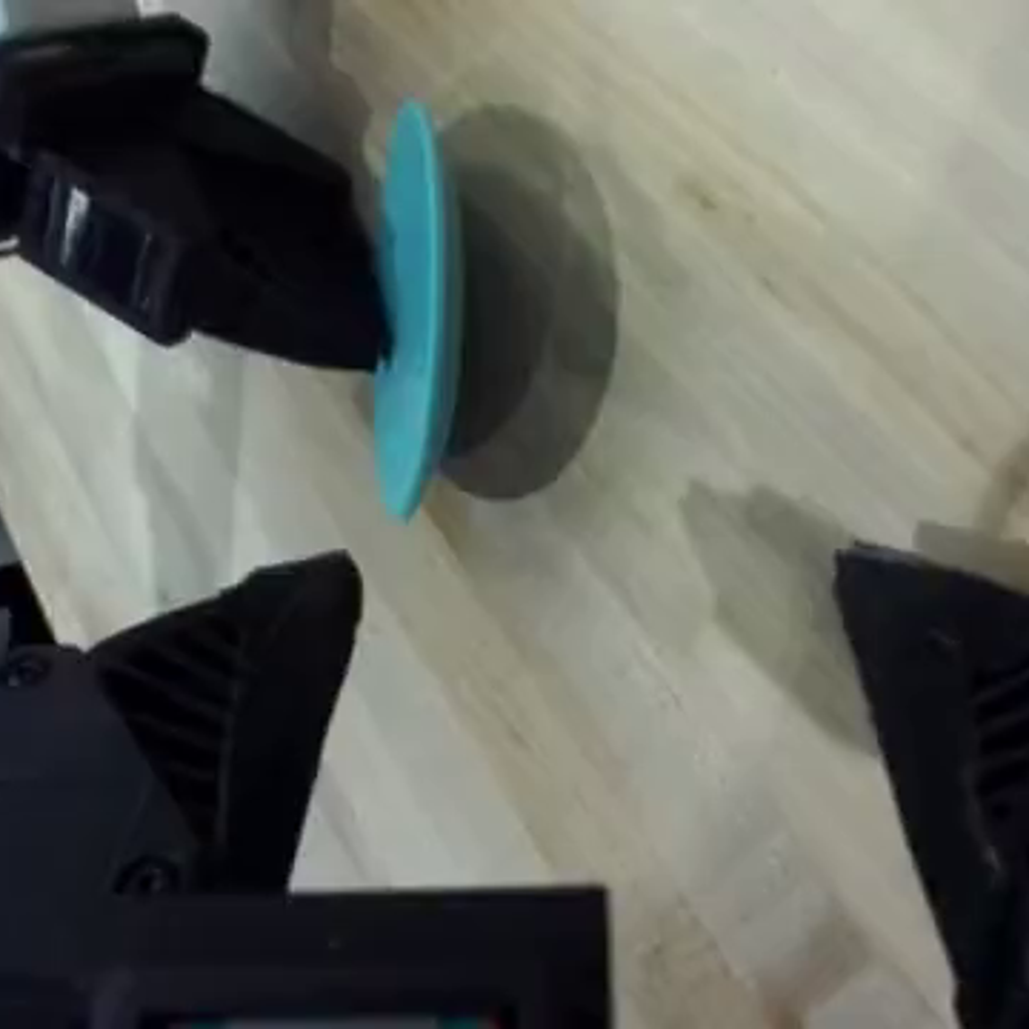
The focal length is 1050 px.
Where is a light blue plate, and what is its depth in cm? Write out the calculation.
Location: (430, 370)
Edges: (414, 513), (423, 107)
Span in the image = √((423 - 414)² + (513 - 107)²) = 406 px
True span ≈ 10.1 cm
Distance = focal length × true span / span in the image = 1050 × 10.1 / 406 = 26.1 cm
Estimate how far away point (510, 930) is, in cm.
9.9
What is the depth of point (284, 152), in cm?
33.9
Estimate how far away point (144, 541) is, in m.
0.53
